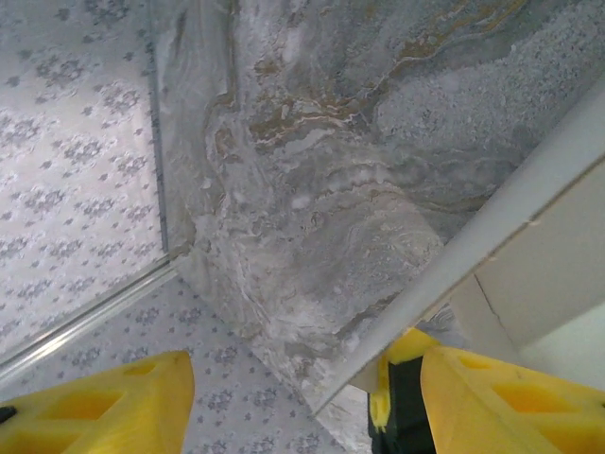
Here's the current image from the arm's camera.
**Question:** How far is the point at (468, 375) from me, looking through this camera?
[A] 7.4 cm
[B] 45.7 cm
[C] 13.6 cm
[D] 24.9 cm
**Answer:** A

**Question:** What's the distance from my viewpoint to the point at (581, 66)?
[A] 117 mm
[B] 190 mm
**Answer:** B

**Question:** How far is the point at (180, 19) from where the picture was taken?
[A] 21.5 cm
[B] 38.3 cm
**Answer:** B

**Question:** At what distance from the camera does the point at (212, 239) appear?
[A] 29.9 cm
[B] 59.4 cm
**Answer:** B

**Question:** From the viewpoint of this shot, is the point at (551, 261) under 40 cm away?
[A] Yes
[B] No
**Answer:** A

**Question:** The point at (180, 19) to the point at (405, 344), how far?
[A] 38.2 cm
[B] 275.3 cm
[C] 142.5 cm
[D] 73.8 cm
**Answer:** A

